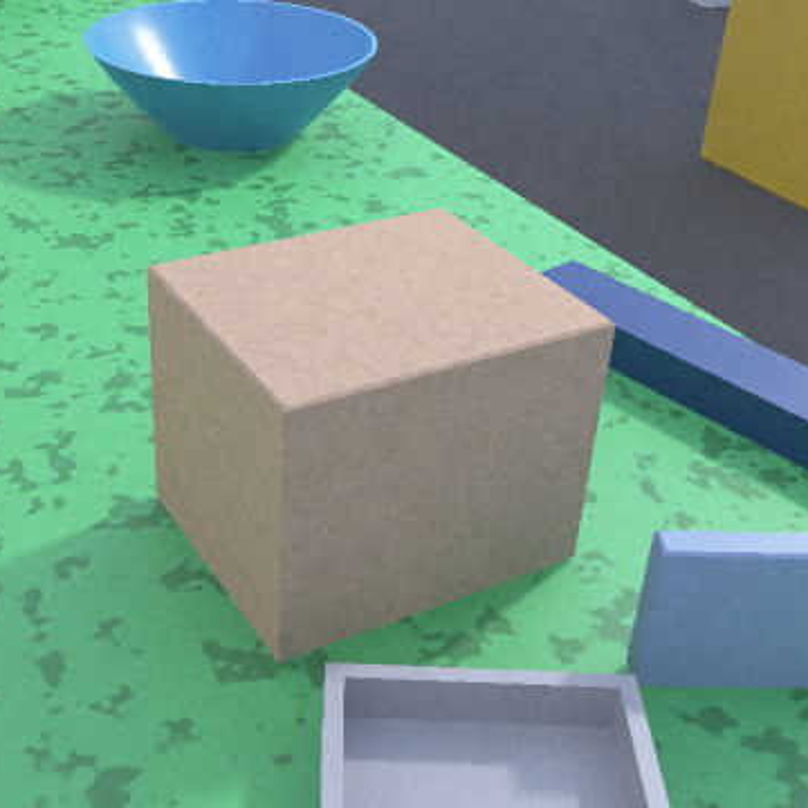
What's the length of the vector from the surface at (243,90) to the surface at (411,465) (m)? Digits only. 0.269
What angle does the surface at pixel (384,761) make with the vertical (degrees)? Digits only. 90
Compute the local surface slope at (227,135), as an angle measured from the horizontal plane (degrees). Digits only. 48
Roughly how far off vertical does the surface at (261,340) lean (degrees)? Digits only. 90
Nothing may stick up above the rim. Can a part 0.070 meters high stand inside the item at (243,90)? No
